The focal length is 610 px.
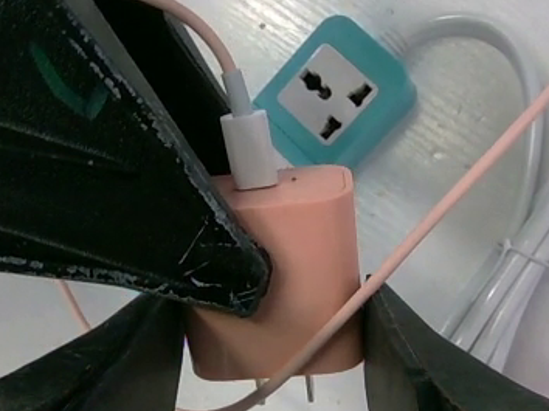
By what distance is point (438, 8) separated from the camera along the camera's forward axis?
0.923 feet

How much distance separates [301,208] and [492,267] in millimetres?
151

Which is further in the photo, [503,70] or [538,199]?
[503,70]

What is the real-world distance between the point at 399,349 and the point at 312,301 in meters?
0.036

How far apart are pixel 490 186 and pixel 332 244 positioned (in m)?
0.167

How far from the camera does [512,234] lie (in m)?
0.258

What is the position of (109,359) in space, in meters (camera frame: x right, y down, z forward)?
(-0.025, 0.023, 0.093)

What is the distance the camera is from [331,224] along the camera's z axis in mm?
126

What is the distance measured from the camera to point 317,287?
129 mm

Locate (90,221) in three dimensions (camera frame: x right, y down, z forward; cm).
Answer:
(-3.6, 0.3, 11.9)

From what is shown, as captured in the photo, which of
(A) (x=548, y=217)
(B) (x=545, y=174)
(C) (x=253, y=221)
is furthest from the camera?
(B) (x=545, y=174)

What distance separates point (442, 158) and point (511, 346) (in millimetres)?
89

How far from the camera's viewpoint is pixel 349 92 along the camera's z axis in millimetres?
263

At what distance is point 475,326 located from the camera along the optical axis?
0.760 ft

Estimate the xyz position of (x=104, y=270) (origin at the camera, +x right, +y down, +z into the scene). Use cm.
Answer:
(-3.3, 1.3, 12.1)

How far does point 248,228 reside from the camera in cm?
12.7

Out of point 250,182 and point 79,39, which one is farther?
point 250,182

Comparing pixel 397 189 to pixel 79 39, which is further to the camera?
pixel 397 189

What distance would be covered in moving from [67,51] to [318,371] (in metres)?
0.083

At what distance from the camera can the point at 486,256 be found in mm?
268

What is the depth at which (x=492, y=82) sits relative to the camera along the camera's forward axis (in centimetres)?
27.1

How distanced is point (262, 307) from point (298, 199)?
0.081ft

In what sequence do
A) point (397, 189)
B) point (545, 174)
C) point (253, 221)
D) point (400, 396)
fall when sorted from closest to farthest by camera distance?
point (400, 396) < point (253, 221) < point (545, 174) < point (397, 189)
